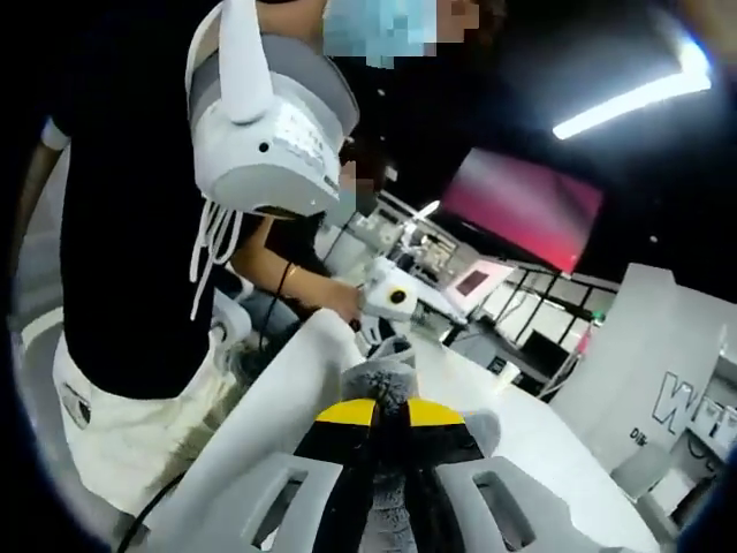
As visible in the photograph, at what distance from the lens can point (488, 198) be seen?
859 mm

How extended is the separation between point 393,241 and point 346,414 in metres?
4.92

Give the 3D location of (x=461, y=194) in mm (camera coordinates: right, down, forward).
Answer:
(337, -401, 947)

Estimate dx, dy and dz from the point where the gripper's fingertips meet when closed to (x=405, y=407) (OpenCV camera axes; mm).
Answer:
(0, 0, -24)

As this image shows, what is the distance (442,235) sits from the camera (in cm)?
502.1

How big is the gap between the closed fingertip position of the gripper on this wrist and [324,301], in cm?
38.8

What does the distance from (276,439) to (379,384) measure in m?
0.13

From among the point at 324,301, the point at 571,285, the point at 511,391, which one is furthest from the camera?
the point at 571,285

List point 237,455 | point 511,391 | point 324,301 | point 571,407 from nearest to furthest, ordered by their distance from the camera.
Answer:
point 237,455, point 324,301, point 511,391, point 571,407

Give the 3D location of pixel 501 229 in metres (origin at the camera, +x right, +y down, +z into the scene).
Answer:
(0.437, -0.214, 0.800)

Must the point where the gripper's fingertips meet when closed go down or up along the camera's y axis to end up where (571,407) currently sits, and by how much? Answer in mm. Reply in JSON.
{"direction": "down", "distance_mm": 1273}

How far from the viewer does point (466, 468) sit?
0.05 metres

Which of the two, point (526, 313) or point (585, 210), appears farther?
point (526, 313)

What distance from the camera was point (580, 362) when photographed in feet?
6.79

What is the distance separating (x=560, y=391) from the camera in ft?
6.98

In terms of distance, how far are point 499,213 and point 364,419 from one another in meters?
0.92

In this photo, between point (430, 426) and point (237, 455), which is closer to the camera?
point (430, 426)

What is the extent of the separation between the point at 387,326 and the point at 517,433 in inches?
18.03

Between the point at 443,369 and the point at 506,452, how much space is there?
0.31 m

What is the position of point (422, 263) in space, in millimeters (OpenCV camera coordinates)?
(814, -507, 4893)

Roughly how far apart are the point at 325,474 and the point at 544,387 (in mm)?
3207

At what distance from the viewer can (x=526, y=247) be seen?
0.73 metres

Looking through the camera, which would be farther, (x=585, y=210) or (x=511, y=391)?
(x=511, y=391)

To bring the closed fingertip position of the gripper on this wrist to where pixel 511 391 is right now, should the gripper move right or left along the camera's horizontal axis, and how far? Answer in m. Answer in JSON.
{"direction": "right", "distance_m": 0.544}

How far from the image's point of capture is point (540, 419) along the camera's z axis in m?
0.69

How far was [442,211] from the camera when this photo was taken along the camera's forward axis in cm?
98.6

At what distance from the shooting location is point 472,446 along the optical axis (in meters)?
0.07
